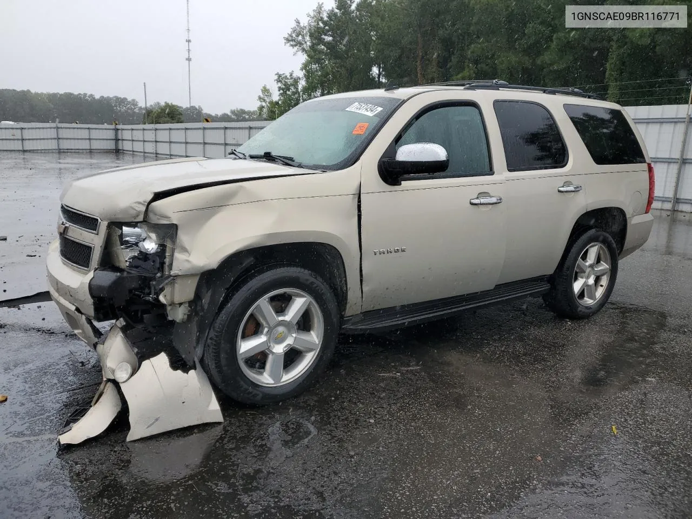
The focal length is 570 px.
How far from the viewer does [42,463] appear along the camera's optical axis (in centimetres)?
285

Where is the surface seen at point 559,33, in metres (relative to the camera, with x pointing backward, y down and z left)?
(-34.09, -13.44, -12.66)

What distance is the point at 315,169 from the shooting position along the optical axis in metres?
3.70

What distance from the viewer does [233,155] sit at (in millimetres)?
4434

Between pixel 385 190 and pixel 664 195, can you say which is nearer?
pixel 385 190

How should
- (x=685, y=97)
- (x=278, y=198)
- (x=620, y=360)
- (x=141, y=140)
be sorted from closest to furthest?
(x=278, y=198), (x=620, y=360), (x=685, y=97), (x=141, y=140)

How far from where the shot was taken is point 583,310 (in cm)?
525

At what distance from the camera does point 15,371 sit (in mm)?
3898

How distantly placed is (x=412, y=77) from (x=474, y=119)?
50481 millimetres

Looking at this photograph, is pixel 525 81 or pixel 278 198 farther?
pixel 525 81

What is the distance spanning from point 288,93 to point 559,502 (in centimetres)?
7304

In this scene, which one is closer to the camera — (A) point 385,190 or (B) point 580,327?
(A) point 385,190

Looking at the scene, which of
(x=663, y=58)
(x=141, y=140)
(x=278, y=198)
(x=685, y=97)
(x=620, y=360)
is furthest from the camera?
(x=141, y=140)

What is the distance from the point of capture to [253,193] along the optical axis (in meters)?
3.22

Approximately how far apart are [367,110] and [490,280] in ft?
5.18

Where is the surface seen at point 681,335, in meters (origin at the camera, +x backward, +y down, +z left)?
(-4.98, 0.66, -2.91)

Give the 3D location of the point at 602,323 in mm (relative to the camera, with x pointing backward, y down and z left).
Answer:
(-5301, 586, -2368)

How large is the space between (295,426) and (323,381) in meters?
0.62

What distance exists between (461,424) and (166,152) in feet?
113

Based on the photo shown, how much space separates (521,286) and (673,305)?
7.21ft

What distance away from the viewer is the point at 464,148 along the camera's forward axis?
13.8ft

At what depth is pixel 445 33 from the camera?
46781 mm

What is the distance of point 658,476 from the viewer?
2.88 m
